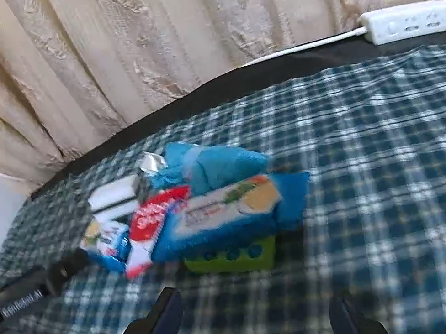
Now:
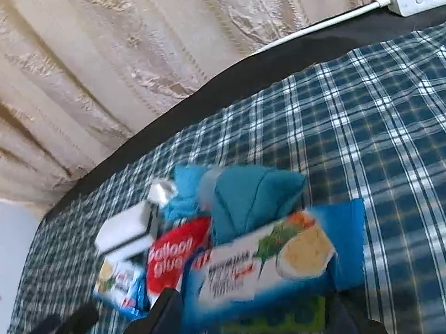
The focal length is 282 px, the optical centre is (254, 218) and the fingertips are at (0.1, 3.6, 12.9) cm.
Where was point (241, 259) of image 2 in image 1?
[211, 205]
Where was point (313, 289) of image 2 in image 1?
[262, 222]
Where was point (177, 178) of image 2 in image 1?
[167, 153]
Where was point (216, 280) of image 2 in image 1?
[190, 218]
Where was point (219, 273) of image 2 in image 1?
[193, 214]
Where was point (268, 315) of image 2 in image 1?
[228, 251]
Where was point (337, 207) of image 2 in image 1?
[289, 175]
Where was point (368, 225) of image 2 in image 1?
[314, 194]
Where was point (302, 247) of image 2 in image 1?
[258, 195]
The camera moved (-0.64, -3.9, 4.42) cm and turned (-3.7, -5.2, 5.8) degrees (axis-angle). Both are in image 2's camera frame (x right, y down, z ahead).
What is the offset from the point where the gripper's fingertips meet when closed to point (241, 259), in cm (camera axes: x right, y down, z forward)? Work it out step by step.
Match in image 1: (211, 205)
Lens distortion: small
Without the rotation = (211, 205) rotated by (3.7, 5.2, -5.8) degrees = (235, 190)
Parallax in y = 190 - 259 = -69 px
Pixels from centre = 190 - 218 = -28 px
Depth = (focal length · move down - pixels from centre · move ahead) / parallax = (282 · (-3.9) - (-28) · 4.42) / (-69) = (-1099.8 - (-123.76)) / (-69) = -976.04 / (-69) = 14.1 cm
Right of the camera = (x - centre x) · depth / focal length = (241 - 254) · 14.1 / 282 = -0.6 cm
Down from the camera = (y - centre y) · depth / focal length = (259 - 218) · 14.1 / 282 = 2.1 cm
Offset = (right, down, depth) - fingertips = (-0.6, 2.1, 14.1) - (0.1, 3.6, 12.9) = (-0.7, -1.5, 1.2) cm
Between the fingers? no
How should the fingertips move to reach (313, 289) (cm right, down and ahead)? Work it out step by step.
Match in image 1: (262, 222)
Lens distortion: small
Without the rotation = (262, 222) rotated by (3.7, 5.2, -5.8) degrees = (287, 202)
Parallax in y = 202 - 289 = -87 px
Pixels from centre = 202 - 218 = -16 px
Depth = (focal length · move down - pixels from centre · move ahead) / parallax = (282 · (-3.9) - (-16) · 4.42) / (-87) = (-1099.8 - (-70.72)) / (-87) = -1029.08 / (-87) = 11.8 cm
Right of the camera = (x - centre x) · depth / focal length = (313 - 254) · 11.8 / 282 = 2.5 cm
Down from the camera = (y - centre y) · depth / focal length = (289 - 218) · 11.8 / 282 = 3.0 cm
Offset = (right, down, depth) - fingertips = (2.5, 3.0, 11.8) - (0.1, 3.6, 12.9) = (2.4, -0.6, -1.1) cm
Between the fingers? maybe
